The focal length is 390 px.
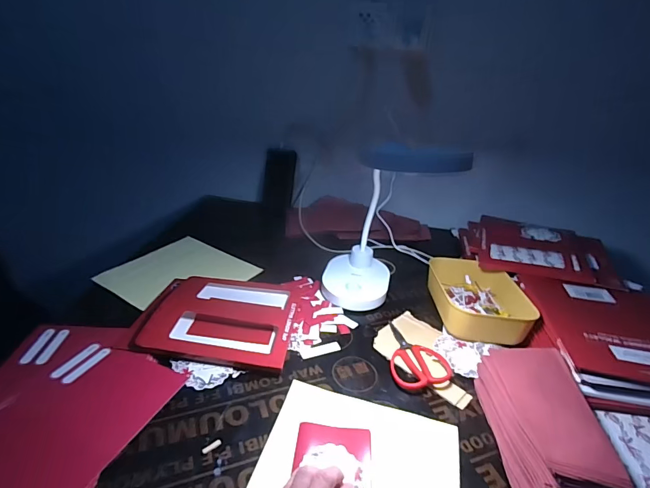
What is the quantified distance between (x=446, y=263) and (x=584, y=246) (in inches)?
10.76

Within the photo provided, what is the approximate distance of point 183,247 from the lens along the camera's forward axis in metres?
0.789

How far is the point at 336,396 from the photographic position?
1.644ft

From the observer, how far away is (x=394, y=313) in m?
0.665

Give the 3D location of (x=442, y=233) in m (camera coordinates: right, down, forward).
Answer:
(0.308, -0.026, 1.015)

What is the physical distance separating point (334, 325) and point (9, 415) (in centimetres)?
42.0

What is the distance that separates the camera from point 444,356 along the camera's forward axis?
564 millimetres

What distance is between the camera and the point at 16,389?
46.2 centimetres

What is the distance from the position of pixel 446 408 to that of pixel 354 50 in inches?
29.27

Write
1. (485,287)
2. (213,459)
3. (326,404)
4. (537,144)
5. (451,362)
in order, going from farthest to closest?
(537,144), (485,287), (451,362), (326,404), (213,459)

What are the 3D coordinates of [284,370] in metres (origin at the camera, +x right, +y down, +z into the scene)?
(-0.056, 0.173, 0.531)

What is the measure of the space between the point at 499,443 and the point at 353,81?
2.532 ft

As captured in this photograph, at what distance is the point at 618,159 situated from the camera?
73.4 cm

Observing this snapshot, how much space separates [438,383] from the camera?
1.753 feet

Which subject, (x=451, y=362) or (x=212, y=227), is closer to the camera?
(x=451, y=362)

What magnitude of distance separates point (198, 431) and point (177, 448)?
0.089ft

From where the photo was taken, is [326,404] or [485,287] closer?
[326,404]

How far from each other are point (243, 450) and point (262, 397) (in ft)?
0.237

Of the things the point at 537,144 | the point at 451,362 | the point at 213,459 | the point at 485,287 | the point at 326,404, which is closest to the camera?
the point at 213,459

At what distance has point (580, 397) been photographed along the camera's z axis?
1.497 feet

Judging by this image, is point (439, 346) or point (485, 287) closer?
point (439, 346)

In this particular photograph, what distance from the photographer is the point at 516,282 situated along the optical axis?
682 mm

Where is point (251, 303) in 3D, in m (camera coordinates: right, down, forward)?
(-0.124, 0.100, 0.655)
